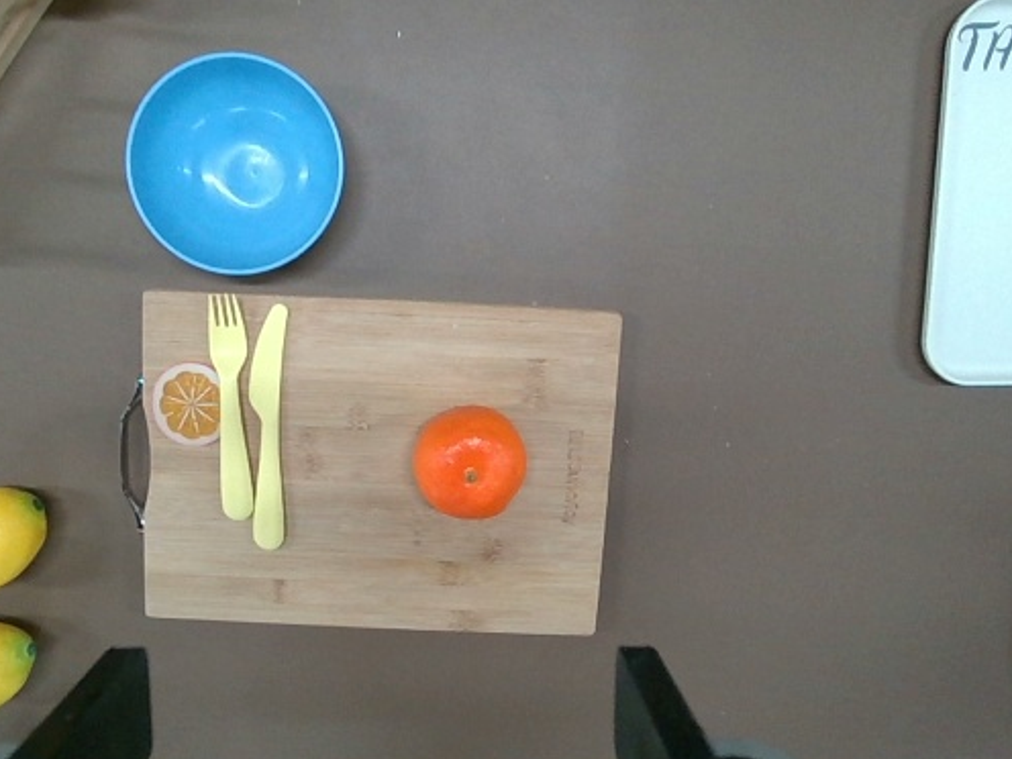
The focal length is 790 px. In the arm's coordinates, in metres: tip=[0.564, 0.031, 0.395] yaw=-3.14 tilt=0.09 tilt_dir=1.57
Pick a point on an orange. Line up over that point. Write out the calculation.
Orange: at (472, 460)
Spot straight below the gripper: (420, 357)
Offset right in the picture ≈ 0.032 m
Offset up in the picture ≈ -0.055 m
Picture right, in the arm's axes = (cos(yaw), sin(yaw)) = (cos(-3.14), sin(-3.14)) = (-1.000, -0.002)
Picture up, in the arm's axes = (-sin(yaw), cos(yaw)) = (0.002, -1.000)
Move = offset right × picture right + offset up × picture up = 0.032 × (-1.000, -0.002) + (-0.055) × (0.002, -1.000) = (-0.032, 0.055) m
Goal = tip + move = (0.564, 0.031) + (-0.032, 0.055) = (0.532, 0.086) m
Distance to move = √((-0.032)² + 0.055²) = 0.064 m
Lined up before moving (within 0.02 m)? 0.064 ≥ 0.02, so no
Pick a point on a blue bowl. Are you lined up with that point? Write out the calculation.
Blue bowl: at (233, 162)
Spot straight below the gripper: (420, 357)
Offset right in the picture ≈ -0.122 m
Offset up in the picture ≈ 0.134 m
Picture right, in the arm's axes = (cos(yaw), sin(yaw)) = (cos(-3.14), sin(-3.14)) = (-1.000, -0.002)
Picture up, in the arm's axes = (-sin(yaw), cos(yaw)) = (0.002, -1.000)
Move = offset right × picture right + offset up × picture up = -0.122 × (-1.000, -0.002) + 0.134 × (0.002, -1.000) = (0.122, -0.134) m
Goal = tip + move = (0.564, 0.031) + (0.122, -0.134) = (0.686, -0.103) m
Distance to move = √(0.122² + (-0.134)²) = 0.181 m
Lined up (within 0.02 m)? 0.181 ≥ 0.02, so no
